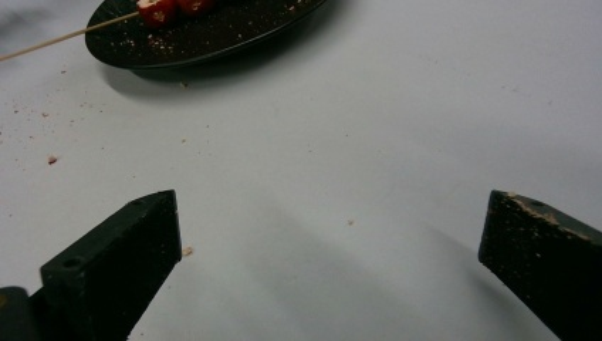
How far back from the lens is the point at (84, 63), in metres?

Estimated at 0.252 metres.

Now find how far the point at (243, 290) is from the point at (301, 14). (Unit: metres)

That's roughly 0.155 metres.

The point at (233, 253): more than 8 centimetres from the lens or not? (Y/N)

Y

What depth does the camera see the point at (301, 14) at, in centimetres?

I'd say 18.3 centimetres.

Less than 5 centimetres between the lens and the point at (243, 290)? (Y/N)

N

